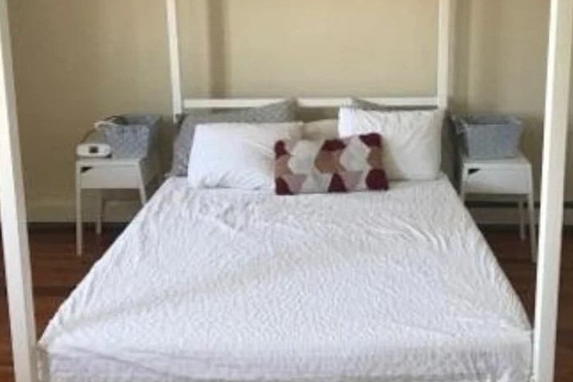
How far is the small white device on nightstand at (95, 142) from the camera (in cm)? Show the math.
Edge pixels: (75, 148), (111, 149)
Physical span ~ 18.9 cm
Apparent span = sqrt((111 - 75)**2 + (149 - 148)**2) = 36 px
Focal length ~ 710 px
Distance from the camera = focal length * physical span / apparent span = 710 * 18.9 / 36 = 372.7 cm
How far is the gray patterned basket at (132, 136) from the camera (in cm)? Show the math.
Edge pixels: (93, 129), (159, 129)
Physical span ~ 34.4 cm
Apparent span = 159 - 93 = 66 px
Distance from the camera = focal length * physical span / apparent span = 710 * 34.4 / 66 = 370.1 cm
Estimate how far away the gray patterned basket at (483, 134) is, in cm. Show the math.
Edge pixels: (455, 134), (521, 134)
Physical span ~ 34.0 cm
Apparent span = 521 - 455 = 66 px
Distance from the camera = focal length * physical span / apparent span = 710 * 34.0 / 66 = 365.8 cm
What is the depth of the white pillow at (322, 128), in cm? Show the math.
Edge pixels: (303, 130), (338, 128)
Physical span ~ 17.9 cm
Apparent span = sqrt((338 - 303)**2 + (130 - 128)**2) = 35 px
Distance from the camera = focal length * physical span / apparent span = 710 * 17.9 / 35 = 363.1 cm
